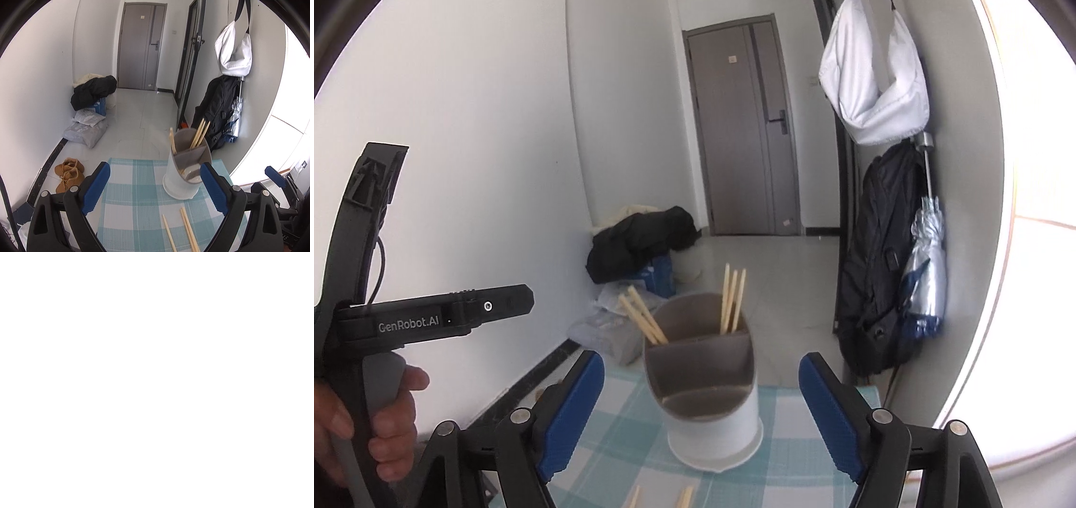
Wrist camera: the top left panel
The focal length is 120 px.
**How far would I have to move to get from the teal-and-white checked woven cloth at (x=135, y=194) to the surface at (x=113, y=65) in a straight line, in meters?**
Around 2.445 meters

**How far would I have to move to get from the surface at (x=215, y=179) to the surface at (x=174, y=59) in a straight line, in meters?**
Around 2.465 meters

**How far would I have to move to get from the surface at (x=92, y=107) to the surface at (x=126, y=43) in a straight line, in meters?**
Around 1.640 meters

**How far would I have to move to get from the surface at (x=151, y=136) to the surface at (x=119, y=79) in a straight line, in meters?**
Around 1.762 meters

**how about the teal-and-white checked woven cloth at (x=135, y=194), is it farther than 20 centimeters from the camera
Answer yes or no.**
Yes

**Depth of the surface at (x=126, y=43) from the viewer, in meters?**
Around 1.830 meters

